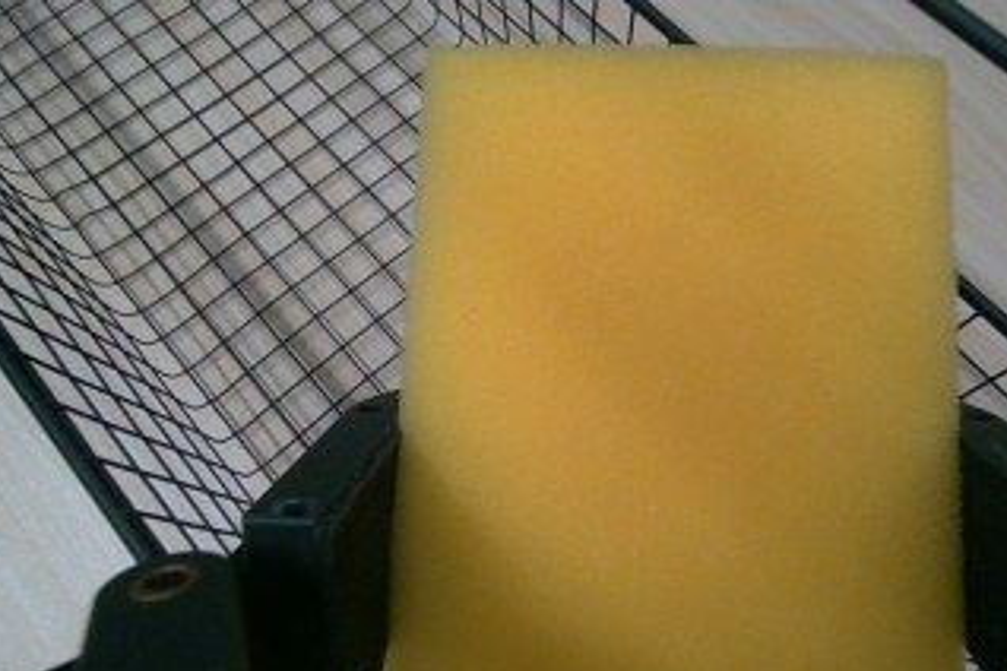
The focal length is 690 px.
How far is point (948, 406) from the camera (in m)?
0.080
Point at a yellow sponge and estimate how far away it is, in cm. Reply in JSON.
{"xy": [676, 530], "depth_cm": 7.7}
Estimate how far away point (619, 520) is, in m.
0.077
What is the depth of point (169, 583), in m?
0.062
